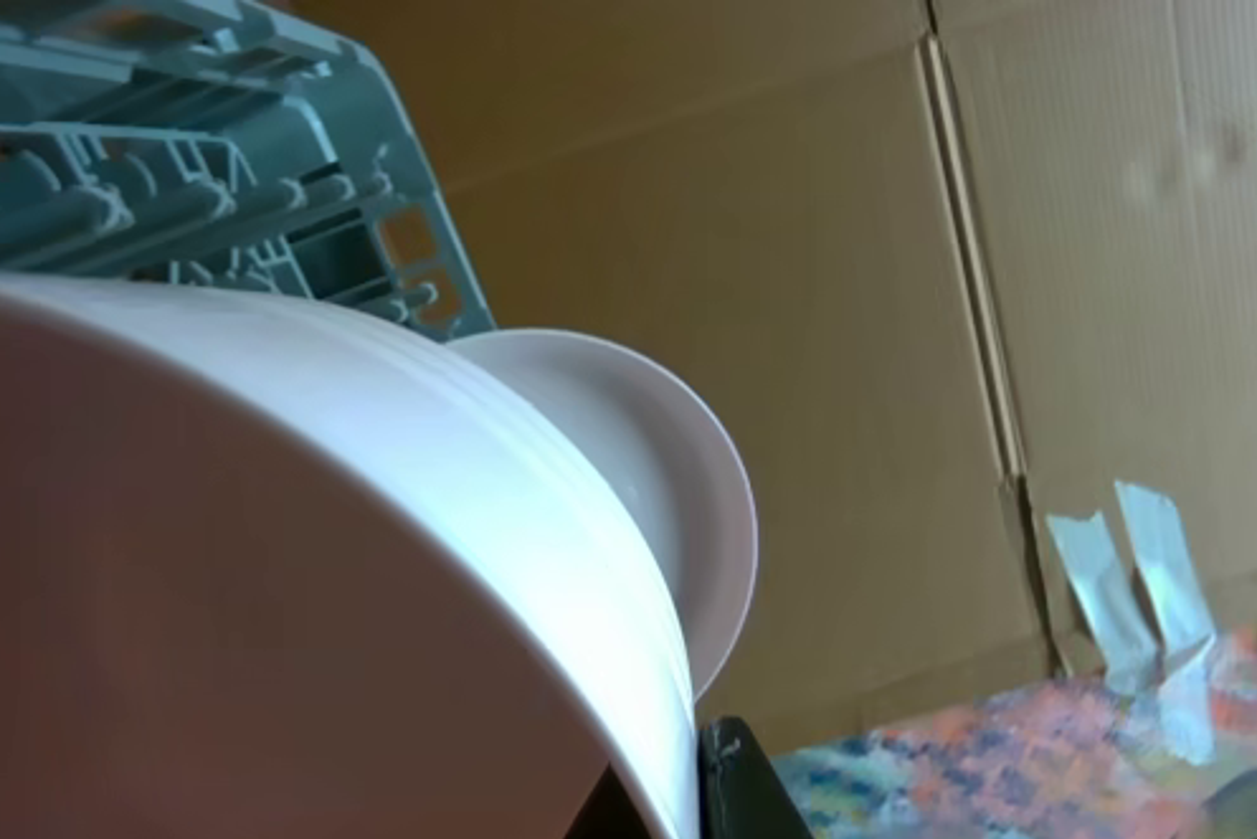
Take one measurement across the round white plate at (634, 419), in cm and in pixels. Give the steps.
True span ≈ 13.8 cm
Edges: (545, 330), (746, 612)
Span in the image = √((746 − 545)² + (612 − 330)²) = 346 px
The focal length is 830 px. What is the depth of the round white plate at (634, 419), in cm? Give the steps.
Distance from the camera = focal length × true span ÷ span in the image = 830 × 13.8 ÷ 346 = 33.1 cm
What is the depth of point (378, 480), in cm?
6.4
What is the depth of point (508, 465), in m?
0.082
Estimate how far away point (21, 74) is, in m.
0.233
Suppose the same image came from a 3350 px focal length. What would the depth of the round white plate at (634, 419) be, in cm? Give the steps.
Distance from the camera = focal length × true span ÷ span in the image = 3350 × 13.8 ÷ 346 = 133.6 cm
